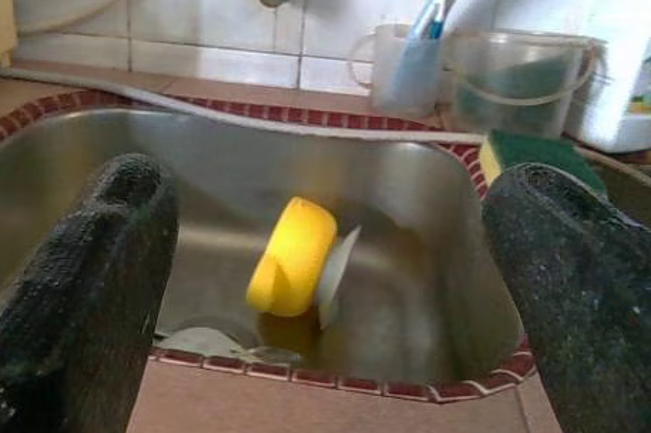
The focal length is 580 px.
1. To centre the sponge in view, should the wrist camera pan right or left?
Right
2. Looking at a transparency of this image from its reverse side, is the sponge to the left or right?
Left
